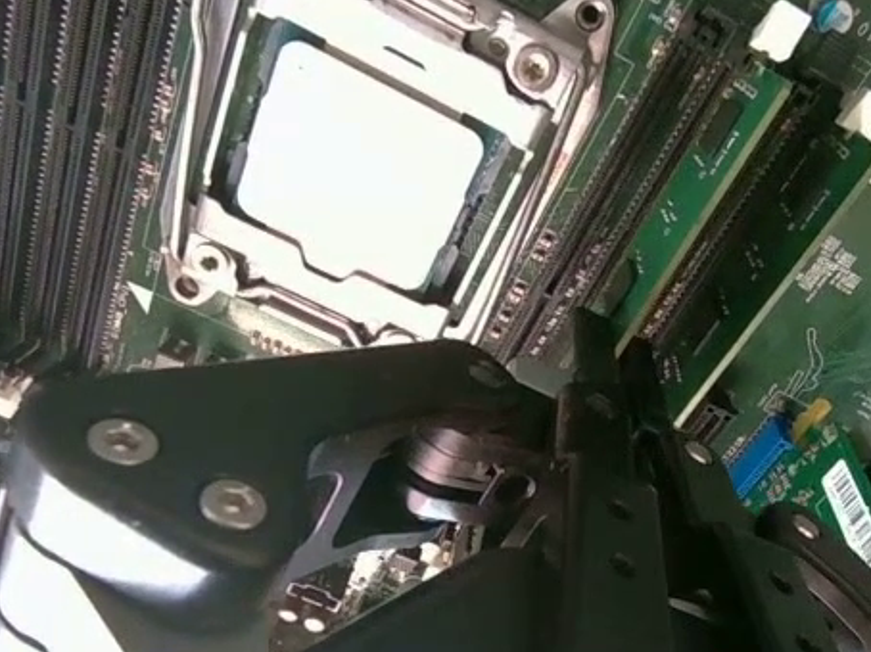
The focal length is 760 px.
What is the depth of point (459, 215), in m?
0.160
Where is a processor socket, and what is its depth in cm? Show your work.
Pixel: (394, 119)
Edge pixels: (197, 106), (555, 185)
Span in the image = √((555 - 197)² + (185 - 106)²) = 367 px
Physical span ≈ 7.5 cm
Distance = focal length × physical span / span in the image = 760 × 7.5 / 367 = 15.5 cm
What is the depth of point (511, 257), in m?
0.168
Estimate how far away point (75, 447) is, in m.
0.069
